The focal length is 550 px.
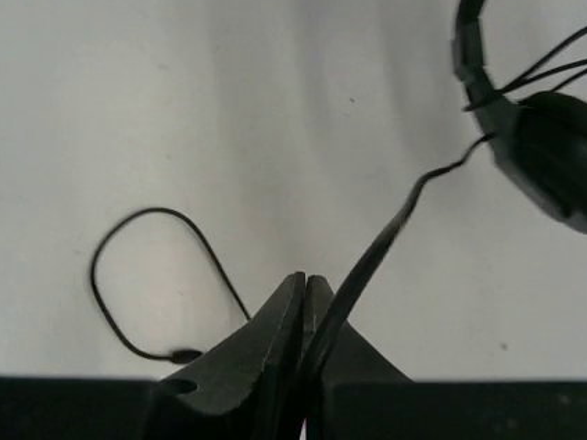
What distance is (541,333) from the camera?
1.633ft

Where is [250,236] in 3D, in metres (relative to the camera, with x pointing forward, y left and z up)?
(0.409, 0.032, -0.012)

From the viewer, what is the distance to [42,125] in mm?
368

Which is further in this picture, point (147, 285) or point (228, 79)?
point (228, 79)

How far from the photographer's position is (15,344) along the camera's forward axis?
0.346 meters

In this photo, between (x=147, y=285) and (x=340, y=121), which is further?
(x=340, y=121)

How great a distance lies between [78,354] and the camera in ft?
1.174

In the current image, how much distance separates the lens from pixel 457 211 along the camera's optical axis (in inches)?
18.88

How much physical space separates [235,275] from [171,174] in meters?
0.086

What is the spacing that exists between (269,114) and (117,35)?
122mm

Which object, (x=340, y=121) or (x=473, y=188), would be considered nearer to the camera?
(x=340, y=121)

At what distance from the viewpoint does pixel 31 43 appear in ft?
1.218

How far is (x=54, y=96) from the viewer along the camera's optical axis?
37.3 cm

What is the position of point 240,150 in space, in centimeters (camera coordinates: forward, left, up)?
(41.4, 3.9, 5.2)

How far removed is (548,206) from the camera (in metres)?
0.298

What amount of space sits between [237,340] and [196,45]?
355 mm

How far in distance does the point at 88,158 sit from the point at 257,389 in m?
0.337
